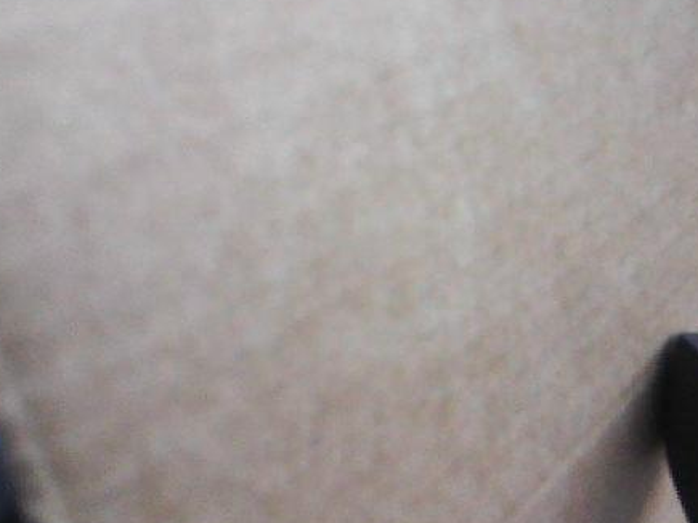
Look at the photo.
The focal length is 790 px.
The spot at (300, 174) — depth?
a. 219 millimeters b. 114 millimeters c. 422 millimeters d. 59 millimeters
d.

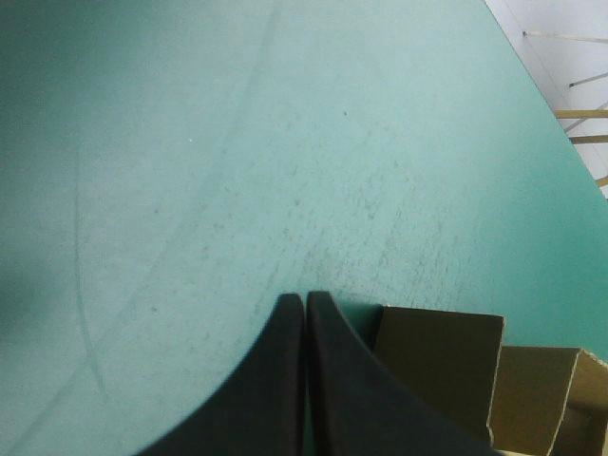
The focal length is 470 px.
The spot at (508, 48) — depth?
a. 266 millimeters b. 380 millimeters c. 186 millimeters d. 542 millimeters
d.

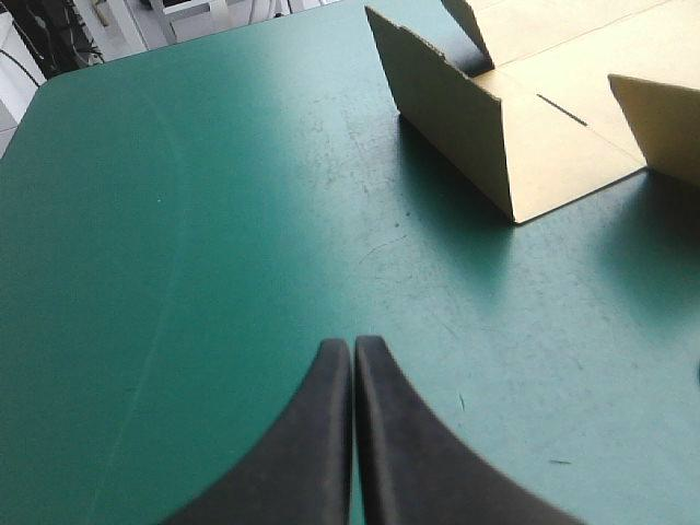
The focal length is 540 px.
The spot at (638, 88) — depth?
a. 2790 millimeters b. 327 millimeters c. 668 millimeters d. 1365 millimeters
b.

